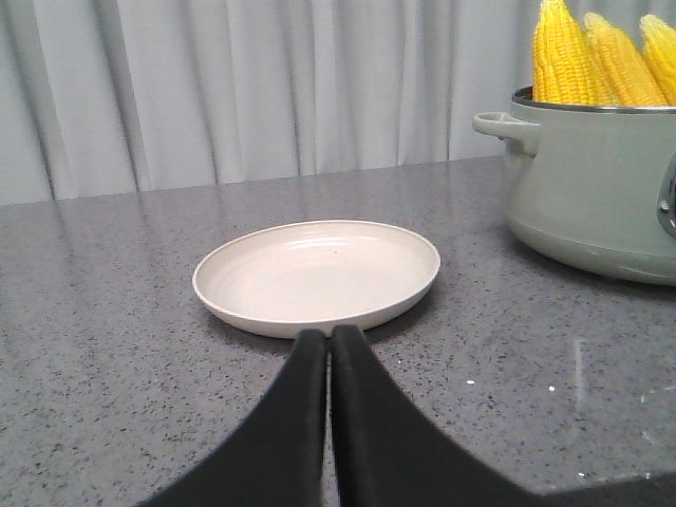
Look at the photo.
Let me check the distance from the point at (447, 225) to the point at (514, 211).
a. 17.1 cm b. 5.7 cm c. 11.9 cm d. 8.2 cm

c.

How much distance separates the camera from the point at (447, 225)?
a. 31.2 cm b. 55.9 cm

b.

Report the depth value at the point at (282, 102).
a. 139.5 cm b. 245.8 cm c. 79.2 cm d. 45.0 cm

c.

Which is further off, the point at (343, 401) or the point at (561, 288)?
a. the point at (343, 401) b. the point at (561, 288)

b.

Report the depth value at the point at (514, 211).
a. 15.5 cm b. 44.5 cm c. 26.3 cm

b.

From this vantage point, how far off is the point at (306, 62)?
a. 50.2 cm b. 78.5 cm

b.

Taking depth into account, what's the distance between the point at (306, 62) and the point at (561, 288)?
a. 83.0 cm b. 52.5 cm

b.

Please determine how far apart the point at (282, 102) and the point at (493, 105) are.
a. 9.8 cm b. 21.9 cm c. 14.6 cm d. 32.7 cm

d.

